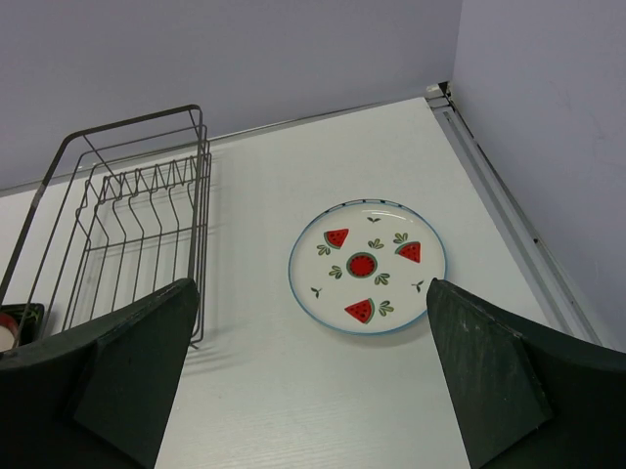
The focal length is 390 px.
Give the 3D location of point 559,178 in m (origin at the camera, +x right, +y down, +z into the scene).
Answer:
(0.318, -0.069, 0.484)

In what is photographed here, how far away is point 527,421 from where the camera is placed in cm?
7.8

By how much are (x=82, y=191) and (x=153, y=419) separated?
0.753 m

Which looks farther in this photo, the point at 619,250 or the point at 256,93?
the point at 256,93

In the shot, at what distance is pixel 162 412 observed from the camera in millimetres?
117

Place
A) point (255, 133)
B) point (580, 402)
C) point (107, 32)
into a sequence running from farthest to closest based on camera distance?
point (255, 133) > point (107, 32) > point (580, 402)

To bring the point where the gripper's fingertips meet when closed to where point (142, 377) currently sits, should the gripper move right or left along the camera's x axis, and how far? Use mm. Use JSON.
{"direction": "left", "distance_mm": 45}

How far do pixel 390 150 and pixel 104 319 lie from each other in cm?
60.0

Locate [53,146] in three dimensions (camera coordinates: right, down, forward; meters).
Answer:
(-0.504, -0.171, 0.750)

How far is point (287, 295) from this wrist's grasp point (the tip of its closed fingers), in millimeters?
383

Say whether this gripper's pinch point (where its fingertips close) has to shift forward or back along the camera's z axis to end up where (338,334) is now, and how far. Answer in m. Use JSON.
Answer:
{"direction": "forward", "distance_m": 0.331}

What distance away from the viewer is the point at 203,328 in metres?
0.519

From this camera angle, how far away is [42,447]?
0.225 ft

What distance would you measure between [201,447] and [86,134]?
554 mm

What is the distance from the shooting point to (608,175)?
1.314ft

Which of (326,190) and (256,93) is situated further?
(256,93)

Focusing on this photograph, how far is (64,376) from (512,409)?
0.093m

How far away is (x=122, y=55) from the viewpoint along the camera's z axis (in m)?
0.628

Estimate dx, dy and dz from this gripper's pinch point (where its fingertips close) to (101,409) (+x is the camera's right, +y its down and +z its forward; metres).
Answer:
(-0.046, 0.019, -0.065)

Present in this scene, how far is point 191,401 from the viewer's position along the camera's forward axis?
46.5 cm

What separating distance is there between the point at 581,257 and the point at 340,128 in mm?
427

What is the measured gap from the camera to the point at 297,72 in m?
0.697

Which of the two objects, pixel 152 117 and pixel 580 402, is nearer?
pixel 580 402

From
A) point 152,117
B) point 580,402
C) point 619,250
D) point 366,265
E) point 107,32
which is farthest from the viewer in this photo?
point 152,117

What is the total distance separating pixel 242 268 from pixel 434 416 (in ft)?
1.035

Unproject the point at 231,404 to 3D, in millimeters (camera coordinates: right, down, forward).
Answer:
(-93, 203, 455)

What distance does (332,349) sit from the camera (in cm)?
47.0
